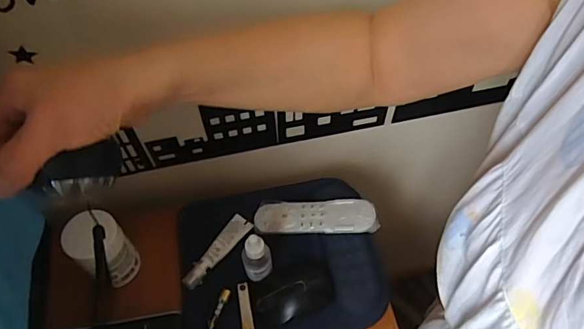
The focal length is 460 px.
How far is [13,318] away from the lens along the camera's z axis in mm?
404

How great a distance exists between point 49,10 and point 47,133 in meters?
0.18

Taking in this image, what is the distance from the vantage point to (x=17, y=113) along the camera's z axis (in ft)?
0.98

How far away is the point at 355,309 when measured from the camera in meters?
0.52

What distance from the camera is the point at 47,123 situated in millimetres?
278

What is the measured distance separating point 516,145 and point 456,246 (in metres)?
0.09

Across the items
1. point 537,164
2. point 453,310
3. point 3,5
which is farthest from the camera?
point 3,5

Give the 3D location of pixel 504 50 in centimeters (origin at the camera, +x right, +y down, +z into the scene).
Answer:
(13.9, -7.4, 29.5)

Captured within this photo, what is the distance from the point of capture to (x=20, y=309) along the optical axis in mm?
414

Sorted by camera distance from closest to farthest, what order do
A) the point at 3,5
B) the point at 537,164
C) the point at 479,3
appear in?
the point at 537,164 < the point at 479,3 < the point at 3,5

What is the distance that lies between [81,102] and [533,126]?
267 millimetres

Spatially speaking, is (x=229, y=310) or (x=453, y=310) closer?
(x=453, y=310)

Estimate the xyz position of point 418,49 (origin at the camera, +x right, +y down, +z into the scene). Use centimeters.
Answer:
(9.0, -8.1, 32.0)

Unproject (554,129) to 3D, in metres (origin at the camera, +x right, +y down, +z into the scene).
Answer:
(0.133, -0.018, 0.229)

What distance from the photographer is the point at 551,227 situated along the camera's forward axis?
0.22m

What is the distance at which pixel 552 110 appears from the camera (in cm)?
23.2

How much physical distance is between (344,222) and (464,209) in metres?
0.27

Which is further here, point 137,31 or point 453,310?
point 137,31

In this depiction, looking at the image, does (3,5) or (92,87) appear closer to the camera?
(92,87)

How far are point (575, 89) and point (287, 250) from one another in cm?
40.9

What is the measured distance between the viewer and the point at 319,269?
55.1 centimetres

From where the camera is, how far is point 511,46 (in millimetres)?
289

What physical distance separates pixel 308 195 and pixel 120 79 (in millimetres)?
344
